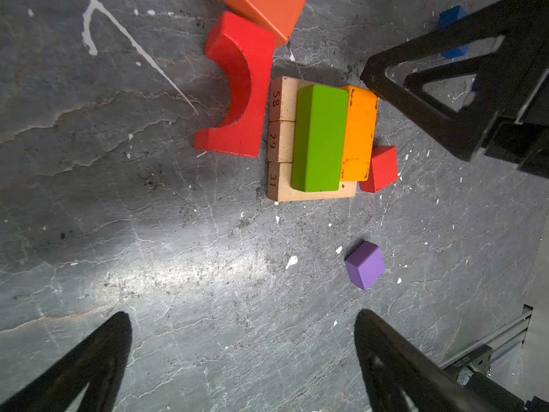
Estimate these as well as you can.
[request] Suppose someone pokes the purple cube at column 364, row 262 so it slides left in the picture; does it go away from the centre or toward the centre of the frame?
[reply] Toward the centre.
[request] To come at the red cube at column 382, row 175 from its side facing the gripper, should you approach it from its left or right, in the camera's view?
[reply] Left.
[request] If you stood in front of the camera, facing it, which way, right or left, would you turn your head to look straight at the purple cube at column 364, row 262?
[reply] Left.
